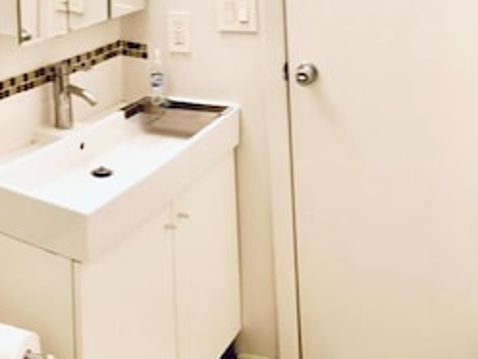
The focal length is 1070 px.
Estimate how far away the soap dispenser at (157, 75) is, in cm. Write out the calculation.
Edge pixels: (156, 49), (157, 108)
Physical size: about 16.9 cm
Size in the image = sqrt((157 - 156)^2 + (108 - 49)^2) = 59 px
Distance from the camera = focal length * physical size / size in the image = 1070 * 16.9 / 59 = 306.5 cm
